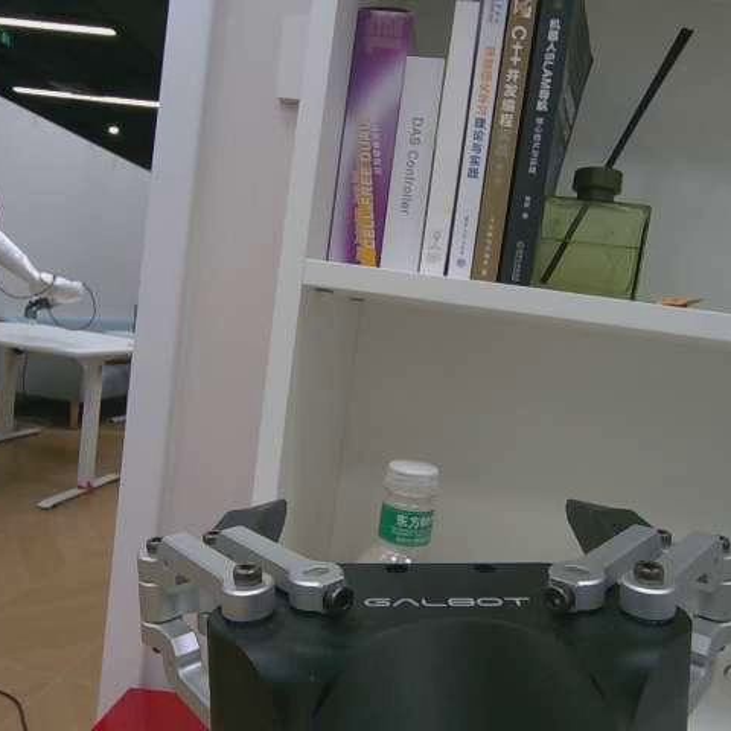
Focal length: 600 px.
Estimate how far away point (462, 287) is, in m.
0.408
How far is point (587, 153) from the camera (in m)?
0.616
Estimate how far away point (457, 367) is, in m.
0.647
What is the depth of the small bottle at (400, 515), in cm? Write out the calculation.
Physical size: about 4.1 cm
Endpoints: (381, 509), (433, 525)
Size in the image = sqrt((433 - 381)^2 + (525 - 509)^2) = 54 px
Distance from the camera = focal length * physical size / size in the image = 600 * 4.1 / 54 = 45.6 cm
